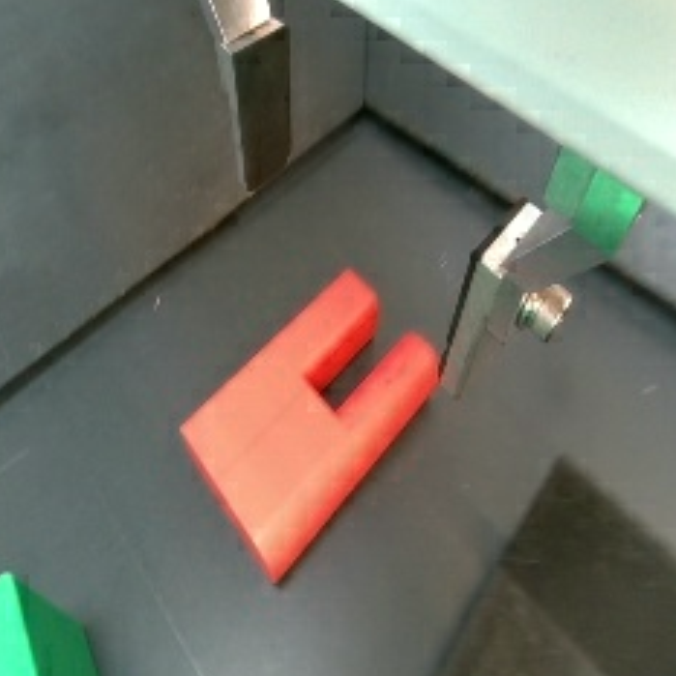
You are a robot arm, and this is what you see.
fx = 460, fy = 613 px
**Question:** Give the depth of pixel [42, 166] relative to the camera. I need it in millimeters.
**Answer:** about 224mm

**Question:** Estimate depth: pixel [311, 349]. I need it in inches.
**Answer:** about 8.2in

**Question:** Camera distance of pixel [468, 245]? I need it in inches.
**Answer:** about 10.8in

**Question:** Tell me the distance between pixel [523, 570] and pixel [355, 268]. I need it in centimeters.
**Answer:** about 14.7cm

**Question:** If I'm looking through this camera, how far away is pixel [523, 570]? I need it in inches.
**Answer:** about 6.8in

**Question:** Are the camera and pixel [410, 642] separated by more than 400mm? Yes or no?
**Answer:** no

